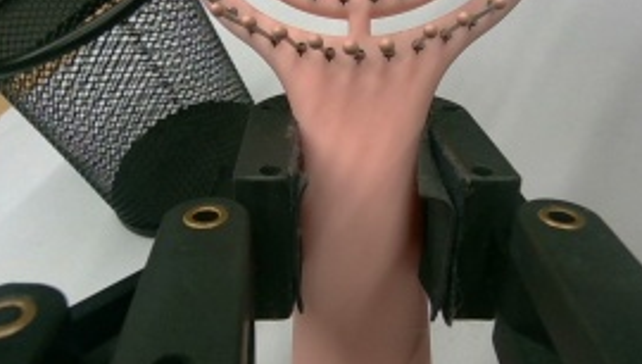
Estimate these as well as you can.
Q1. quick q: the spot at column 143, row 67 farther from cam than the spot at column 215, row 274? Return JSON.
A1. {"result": true}

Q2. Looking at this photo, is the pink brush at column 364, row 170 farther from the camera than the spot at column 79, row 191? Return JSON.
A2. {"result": false}

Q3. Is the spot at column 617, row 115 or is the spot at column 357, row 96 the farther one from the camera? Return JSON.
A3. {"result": "spot at column 617, row 115"}

